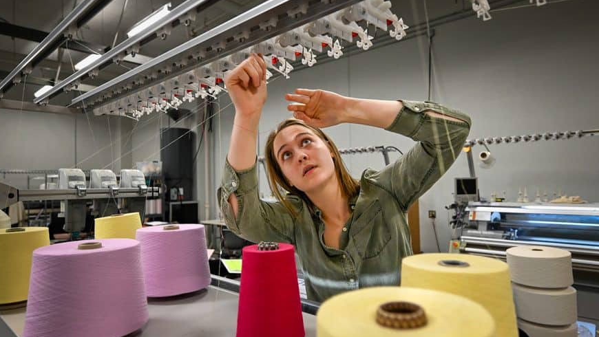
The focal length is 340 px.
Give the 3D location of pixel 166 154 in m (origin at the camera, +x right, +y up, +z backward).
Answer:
(-2.39, 0.25, -6.26)

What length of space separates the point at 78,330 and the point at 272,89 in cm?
455

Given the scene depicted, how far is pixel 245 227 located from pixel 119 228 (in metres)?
0.59

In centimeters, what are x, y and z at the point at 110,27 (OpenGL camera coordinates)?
(-259, 193, -479)

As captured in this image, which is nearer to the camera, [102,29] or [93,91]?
[93,91]

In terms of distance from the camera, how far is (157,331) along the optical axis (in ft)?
2.64

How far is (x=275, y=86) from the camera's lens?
497 cm

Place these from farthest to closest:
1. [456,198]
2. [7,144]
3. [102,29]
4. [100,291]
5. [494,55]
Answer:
1. [7,144]
2. [102,29]
3. [494,55]
4. [456,198]
5. [100,291]

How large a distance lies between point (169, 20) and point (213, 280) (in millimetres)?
871

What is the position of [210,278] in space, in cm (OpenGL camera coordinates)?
(-29, -35, -111)

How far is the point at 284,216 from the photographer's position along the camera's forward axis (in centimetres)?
106

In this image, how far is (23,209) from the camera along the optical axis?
4.89m

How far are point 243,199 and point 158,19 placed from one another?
67cm

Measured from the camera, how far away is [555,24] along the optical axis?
2.98m

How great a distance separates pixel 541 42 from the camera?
3.05m

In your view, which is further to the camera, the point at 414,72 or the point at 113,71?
the point at 113,71

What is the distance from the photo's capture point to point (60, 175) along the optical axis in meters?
2.21

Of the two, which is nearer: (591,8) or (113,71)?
(591,8)

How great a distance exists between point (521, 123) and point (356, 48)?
193 cm

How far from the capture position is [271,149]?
3.46 feet

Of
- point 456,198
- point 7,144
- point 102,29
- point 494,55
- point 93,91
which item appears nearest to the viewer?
point 93,91

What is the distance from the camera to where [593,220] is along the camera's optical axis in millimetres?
2151

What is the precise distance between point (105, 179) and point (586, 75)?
3.77 m
